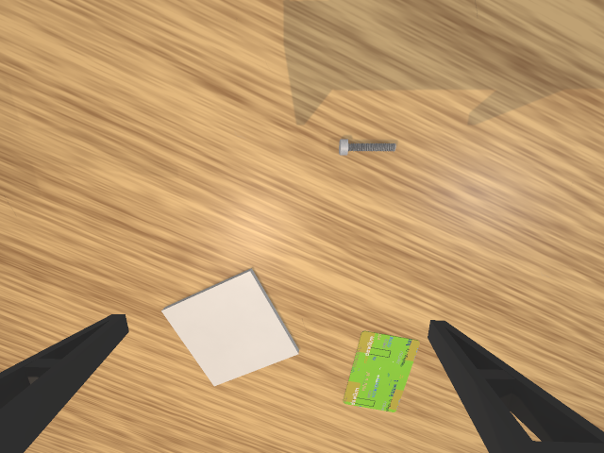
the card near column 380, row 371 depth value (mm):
262
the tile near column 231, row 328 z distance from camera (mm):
250
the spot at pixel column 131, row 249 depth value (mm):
240
